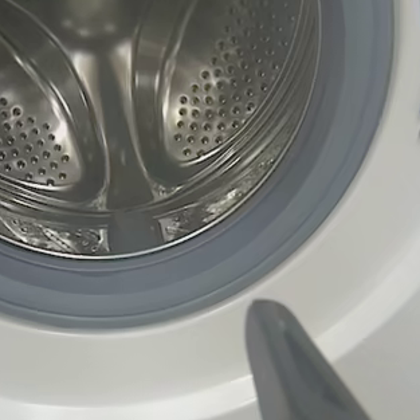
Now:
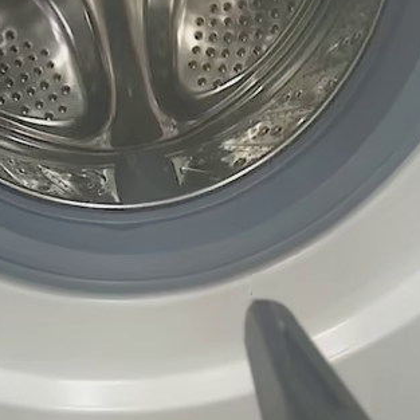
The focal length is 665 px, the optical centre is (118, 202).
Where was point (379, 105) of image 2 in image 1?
[302, 171]
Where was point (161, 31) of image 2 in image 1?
[148, 108]
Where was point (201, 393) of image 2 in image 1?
[172, 417]
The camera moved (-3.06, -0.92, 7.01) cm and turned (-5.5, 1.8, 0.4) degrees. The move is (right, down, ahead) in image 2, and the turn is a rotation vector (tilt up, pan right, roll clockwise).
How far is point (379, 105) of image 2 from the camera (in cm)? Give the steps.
Same point in image 1: (302, 171)
Lens distortion: small
Corrected for the turn = (302, 171) rotated by (5.5, -1.8, -0.4) degrees = (281, 106)
Parallax in x = 281 − 379 = -98 px
Pixels from centre = 281 − 118 = 163 px
Depth = (focal length × move right − pixels from centre × move ahead) / parallax = (665 × (-3.06) − 163 × 7.01) / (-98) = (-2034.9 − 1142.63) / (-98) = -3177.53 / (-98) = 32.4 cm
